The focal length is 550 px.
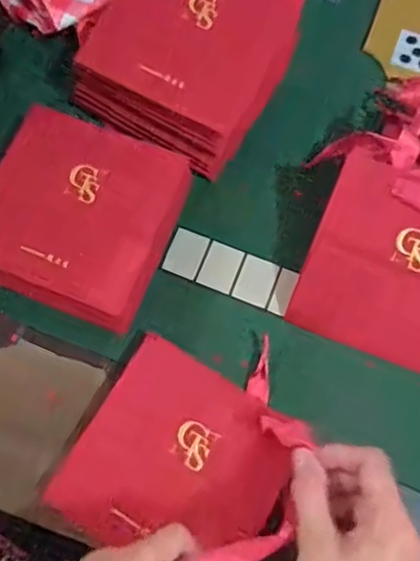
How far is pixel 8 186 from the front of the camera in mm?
415

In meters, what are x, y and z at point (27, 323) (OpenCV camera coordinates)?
(-0.144, 0.033, 0.427)

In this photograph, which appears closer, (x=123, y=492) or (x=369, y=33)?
(x=123, y=492)

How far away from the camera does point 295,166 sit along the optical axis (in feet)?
1.533

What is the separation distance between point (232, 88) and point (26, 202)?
0.609 feet

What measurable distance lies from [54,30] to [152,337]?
0.953 ft

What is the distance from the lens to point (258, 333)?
0.431m

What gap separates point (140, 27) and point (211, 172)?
0.424 feet

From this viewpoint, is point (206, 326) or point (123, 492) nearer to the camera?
point (123, 492)

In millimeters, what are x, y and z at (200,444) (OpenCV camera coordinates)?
(-7, 118, 401)

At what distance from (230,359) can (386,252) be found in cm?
14.4

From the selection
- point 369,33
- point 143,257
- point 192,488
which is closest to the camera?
point 192,488

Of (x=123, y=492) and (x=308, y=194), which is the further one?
(x=308, y=194)

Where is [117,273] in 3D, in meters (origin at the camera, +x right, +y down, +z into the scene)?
(-0.074, -0.006, 0.432)

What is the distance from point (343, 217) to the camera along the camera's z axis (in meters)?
0.420

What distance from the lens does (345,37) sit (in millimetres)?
522

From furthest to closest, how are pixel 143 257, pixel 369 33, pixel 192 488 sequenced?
pixel 369 33
pixel 143 257
pixel 192 488

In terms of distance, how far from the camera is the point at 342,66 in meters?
0.506

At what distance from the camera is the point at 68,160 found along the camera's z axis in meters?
0.421

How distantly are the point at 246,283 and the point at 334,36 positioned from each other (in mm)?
264

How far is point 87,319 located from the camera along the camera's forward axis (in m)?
0.432

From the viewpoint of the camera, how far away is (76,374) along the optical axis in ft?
1.409

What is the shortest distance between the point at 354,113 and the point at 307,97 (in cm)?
4.4
